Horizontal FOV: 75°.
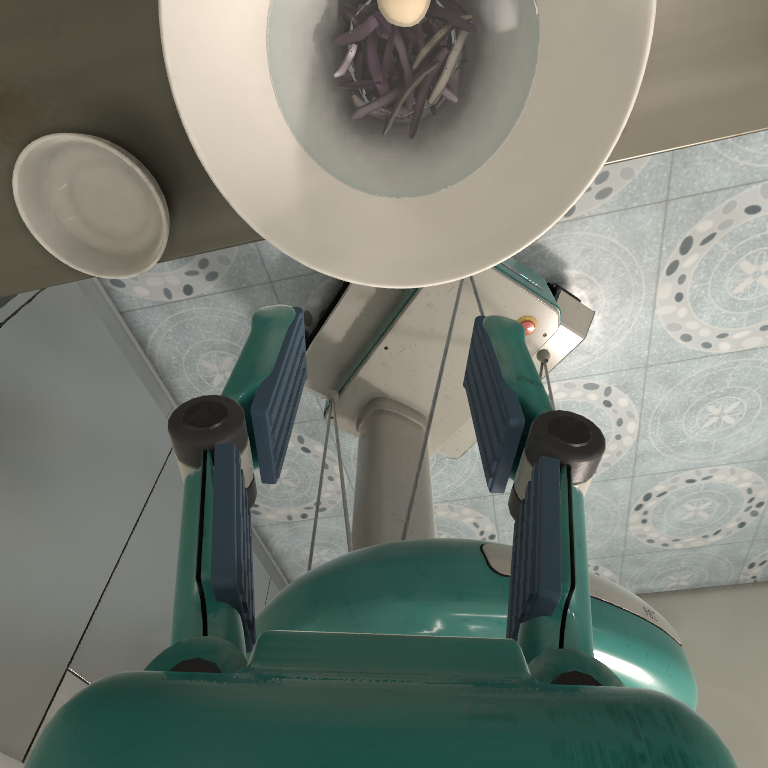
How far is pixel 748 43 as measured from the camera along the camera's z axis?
0.262m

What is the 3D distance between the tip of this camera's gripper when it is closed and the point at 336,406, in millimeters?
1028

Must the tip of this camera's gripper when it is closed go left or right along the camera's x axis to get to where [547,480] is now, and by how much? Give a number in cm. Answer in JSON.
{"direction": "right", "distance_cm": 2.9}

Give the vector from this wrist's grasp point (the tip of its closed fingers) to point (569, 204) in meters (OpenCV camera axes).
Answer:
(0.084, -0.079, 0.094)

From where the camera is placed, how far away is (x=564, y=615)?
78 millimetres

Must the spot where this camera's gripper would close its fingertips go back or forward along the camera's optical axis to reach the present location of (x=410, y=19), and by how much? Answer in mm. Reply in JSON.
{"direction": "forward", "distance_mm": 82}

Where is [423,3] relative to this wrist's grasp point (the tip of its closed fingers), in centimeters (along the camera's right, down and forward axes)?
(1.6, -16.0, 7.9)

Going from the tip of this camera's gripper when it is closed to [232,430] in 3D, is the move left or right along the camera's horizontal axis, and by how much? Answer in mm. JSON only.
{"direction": "left", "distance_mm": 30}

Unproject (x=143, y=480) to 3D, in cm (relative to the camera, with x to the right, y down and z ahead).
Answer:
(-55.0, 22.1, 114.7)

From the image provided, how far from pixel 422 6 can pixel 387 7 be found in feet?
0.049

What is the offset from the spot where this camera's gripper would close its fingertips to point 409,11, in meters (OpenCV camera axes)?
(0.010, -0.157, 0.078)

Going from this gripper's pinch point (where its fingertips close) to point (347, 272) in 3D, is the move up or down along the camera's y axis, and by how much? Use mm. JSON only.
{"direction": "up", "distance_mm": 54}

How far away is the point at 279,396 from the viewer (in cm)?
11.3

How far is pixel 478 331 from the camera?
13.7 centimetres

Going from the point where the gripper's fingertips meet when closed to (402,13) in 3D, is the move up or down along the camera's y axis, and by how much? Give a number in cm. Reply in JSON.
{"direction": "up", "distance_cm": 15.6}

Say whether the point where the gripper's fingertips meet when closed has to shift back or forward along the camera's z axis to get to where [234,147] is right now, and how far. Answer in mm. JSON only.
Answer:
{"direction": "forward", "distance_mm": 93}

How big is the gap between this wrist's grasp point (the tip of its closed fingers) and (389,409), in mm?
983

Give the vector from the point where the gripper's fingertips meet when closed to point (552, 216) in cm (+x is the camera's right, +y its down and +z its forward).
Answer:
(7.8, -7.6, 9.8)
